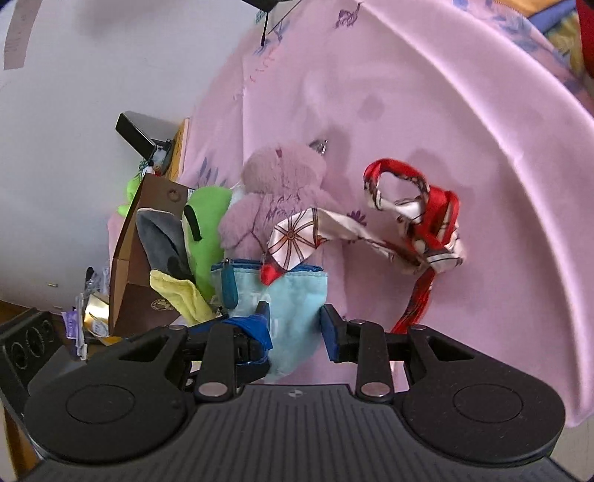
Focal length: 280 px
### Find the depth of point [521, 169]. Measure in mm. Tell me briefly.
108 mm.

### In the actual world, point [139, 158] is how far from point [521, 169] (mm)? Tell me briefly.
Best guess: 942 mm.

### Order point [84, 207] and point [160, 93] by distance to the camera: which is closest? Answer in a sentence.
I'd say point [160, 93].

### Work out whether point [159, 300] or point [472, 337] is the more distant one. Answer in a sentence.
Point [159, 300] sits farther back.

